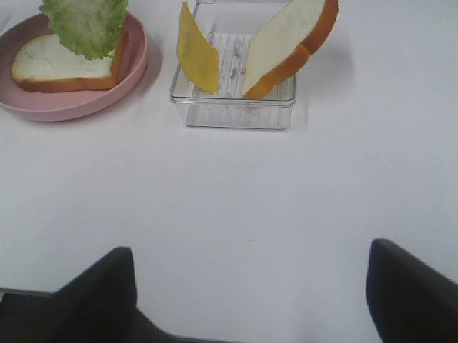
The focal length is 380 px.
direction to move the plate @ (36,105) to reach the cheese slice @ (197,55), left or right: right
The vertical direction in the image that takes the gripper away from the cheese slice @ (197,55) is down.
